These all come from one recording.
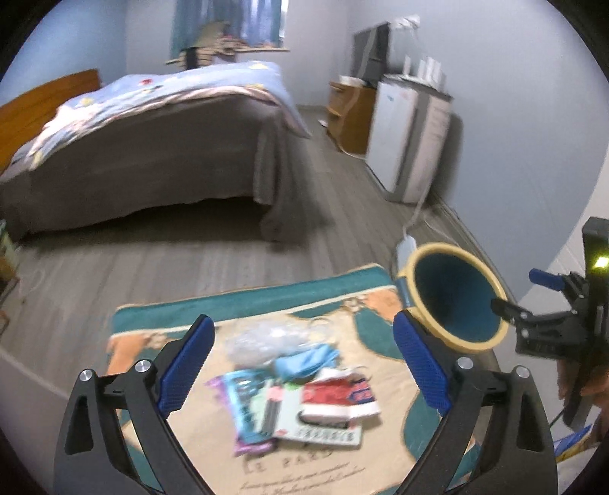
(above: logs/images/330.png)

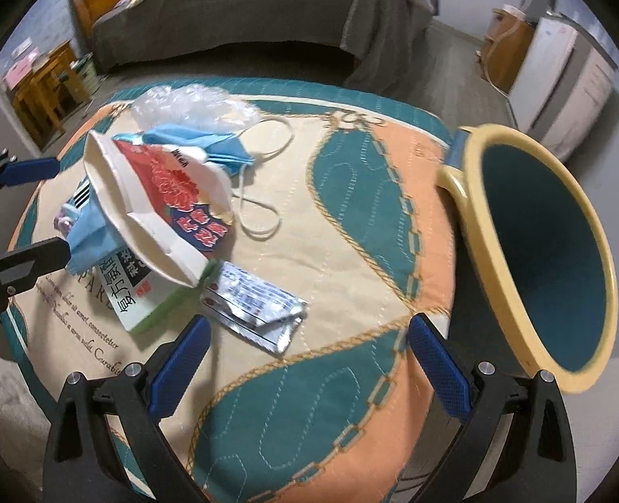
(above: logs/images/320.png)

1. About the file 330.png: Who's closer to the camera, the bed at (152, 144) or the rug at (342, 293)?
The rug
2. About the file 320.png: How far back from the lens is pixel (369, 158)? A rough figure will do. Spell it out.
One hundred seventy millimetres
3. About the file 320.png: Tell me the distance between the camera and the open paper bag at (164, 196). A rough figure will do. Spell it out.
One hundred eleven millimetres
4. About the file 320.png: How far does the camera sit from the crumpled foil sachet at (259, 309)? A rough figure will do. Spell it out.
One hundred seventeen millimetres
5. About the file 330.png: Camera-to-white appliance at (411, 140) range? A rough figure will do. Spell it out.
Eight hundred sixty-six millimetres
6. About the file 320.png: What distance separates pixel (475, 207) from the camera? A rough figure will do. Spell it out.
One hundred twenty millimetres
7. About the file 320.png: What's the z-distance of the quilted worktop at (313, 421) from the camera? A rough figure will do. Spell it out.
Ninety-eight millimetres
